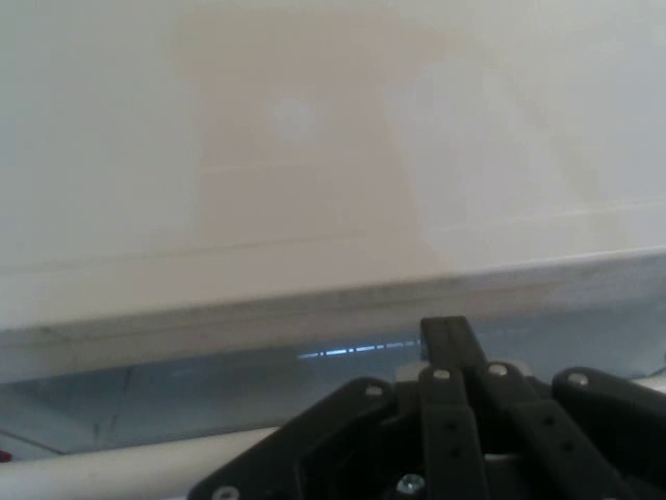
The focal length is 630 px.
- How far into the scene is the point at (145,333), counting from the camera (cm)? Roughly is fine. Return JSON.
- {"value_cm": 22}
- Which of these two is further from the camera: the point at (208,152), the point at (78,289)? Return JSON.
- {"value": "point at (208,152)"}
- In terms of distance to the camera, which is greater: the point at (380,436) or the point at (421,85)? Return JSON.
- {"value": "point at (421,85)"}
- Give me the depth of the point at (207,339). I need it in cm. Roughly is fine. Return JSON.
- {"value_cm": 23}
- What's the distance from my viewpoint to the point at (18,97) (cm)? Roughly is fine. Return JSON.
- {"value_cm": 26}
